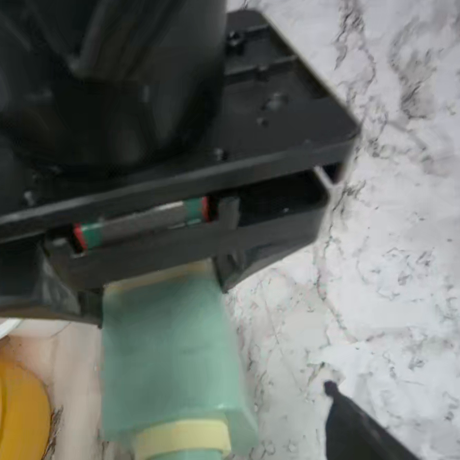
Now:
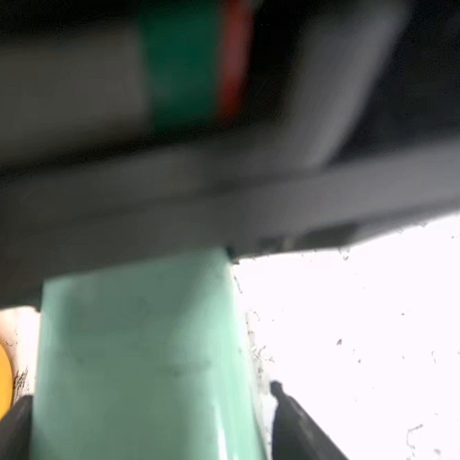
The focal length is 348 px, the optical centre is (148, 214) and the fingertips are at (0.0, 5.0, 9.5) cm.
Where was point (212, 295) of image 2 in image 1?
[213, 304]
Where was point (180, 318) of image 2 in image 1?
[192, 321]
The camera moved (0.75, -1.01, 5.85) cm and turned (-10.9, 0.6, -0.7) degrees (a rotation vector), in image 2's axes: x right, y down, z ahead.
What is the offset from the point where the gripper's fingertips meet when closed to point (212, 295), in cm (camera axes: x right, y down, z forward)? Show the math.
Match in image 1: (213, 304)
Lens distortion: small
Corrected for the turn = (213, 304) rotated by (10.9, -0.6, 0.7) degrees = (207, 237)
Parallax in y = 237 - 295 = -58 px
Pixels from centre = 237 - 214 = 23 px
Depth = (focal length × move down - pixels from centre × move ahead) / parallax = (348 × (-1.01) - 23 × 5.85) / (-58) = (-351.48 - 134.55) / (-58) = -486.03 / (-58) = 8.4 cm
Right of the camera ≈ 1.5 cm
Down from the camera ≈ 1.8 cm
Offset = (right, down, depth) - fingertips = (1.5, 1.8, 8.4) - (0.0, 5.0, 9.5) = (1.5, -3.2, -1.1) cm
Between the fingers? no
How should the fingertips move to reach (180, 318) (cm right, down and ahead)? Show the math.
Match in image 1: (192, 321)
Lens distortion: small
Corrected for the turn = (192, 321) rotated by (10.9, -0.6, 0.7) degrees = (186, 252)
Parallax in y = 252 - 318 = -66 px
Pixels from centre = 252 - 214 = 38 px
Depth = (focal length × move down - pixels from centre × move ahead) / parallax = (348 × (-1.01) - 38 × 5.85) / (-66) = (-351.48 - 222.3) / (-66) = -573.78 / (-66) = 8.7 cm
Right of the camera ≈ 0.8 cm
Down from the camera ≈ 2.4 cm
Offset = (right, down, depth) - fingertips = (0.8, 2.4, 8.7) - (0.0, 5.0, 9.5) = (0.8, -2.6, -0.8) cm
Between the fingers? no
